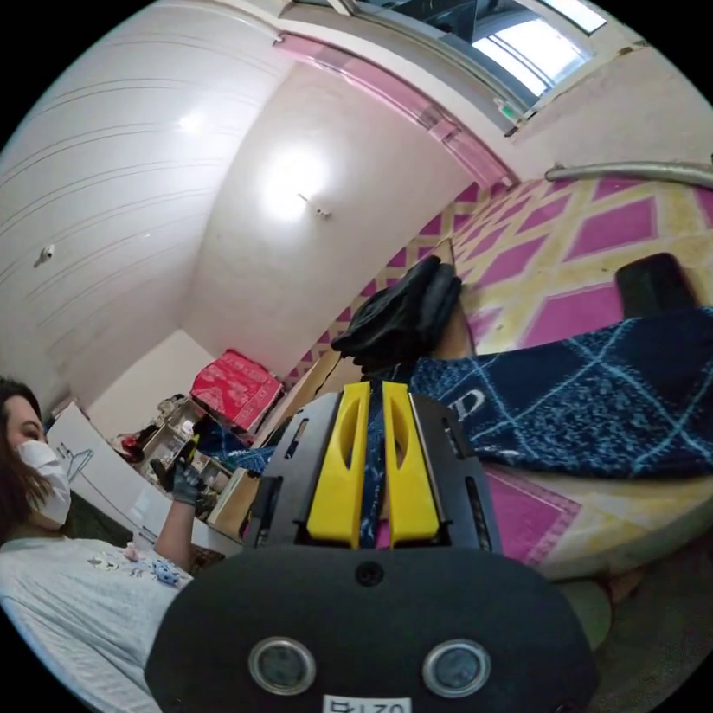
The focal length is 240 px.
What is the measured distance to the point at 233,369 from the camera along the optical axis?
3102 millimetres

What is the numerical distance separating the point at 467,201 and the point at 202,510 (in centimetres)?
361.9

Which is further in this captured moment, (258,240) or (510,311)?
(258,240)

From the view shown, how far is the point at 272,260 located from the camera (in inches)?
94.28

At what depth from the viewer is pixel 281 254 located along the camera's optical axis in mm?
2331

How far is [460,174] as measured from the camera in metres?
1.516

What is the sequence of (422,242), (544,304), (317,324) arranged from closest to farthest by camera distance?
(544,304), (422,242), (317,324)

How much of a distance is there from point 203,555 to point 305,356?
244.1cm

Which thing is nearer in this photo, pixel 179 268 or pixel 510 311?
pixel 510 311

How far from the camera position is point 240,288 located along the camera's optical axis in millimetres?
2698

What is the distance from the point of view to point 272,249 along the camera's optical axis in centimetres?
232.7

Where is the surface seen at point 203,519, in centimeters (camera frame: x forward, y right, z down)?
(182.9, -156.4, 154.5)

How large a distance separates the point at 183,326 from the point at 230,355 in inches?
44.01

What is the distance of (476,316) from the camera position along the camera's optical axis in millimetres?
500

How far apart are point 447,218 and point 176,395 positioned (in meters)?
3.533

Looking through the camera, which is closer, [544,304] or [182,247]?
[544,304]

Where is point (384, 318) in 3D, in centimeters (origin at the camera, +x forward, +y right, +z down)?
(63.1, 7.2, -9.8)

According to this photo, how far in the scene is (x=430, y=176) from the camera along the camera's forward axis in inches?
63.15

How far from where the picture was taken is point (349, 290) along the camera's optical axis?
7.628 feet

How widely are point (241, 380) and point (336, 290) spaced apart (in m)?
1.763

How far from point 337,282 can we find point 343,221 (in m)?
0.572

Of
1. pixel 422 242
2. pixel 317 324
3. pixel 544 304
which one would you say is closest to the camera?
pixel 544 304

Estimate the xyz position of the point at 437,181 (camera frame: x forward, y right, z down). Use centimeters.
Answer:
(160.6, 59.7, -139.7)
